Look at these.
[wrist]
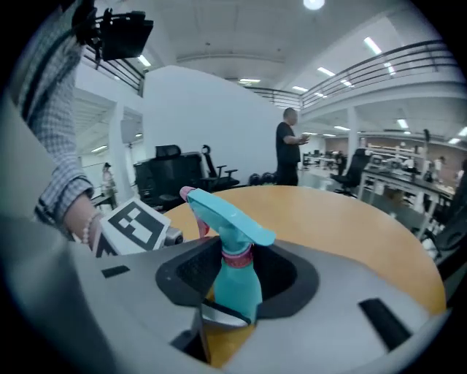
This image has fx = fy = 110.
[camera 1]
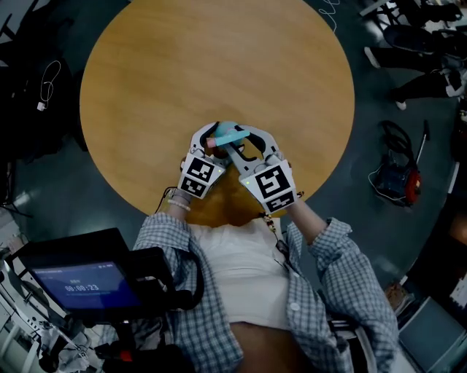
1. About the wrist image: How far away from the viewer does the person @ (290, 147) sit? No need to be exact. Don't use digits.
one hundred thirty-four centimetres
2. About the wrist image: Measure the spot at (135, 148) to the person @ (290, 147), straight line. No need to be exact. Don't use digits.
three hundred seventy-three centimetres
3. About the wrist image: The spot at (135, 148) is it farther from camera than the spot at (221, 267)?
yes
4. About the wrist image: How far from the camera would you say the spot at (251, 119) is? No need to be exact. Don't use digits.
two hundred sixty-five centimetres
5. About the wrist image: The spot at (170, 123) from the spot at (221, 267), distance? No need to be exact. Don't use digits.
three hundred nine centimetres
